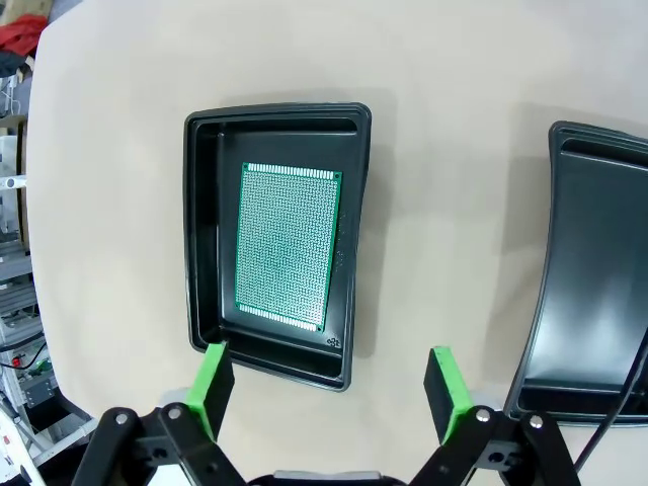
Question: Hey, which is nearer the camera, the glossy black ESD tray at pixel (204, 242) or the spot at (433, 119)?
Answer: Going with the spot at (433, 119).

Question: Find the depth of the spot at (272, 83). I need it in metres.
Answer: Looks like 0.248 metres.

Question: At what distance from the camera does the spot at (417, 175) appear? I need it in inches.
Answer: It's about 8.9 inches away.

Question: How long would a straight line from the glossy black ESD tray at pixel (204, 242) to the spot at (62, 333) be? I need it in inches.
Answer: Looks like 13.6 inches.

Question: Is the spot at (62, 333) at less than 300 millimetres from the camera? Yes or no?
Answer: no

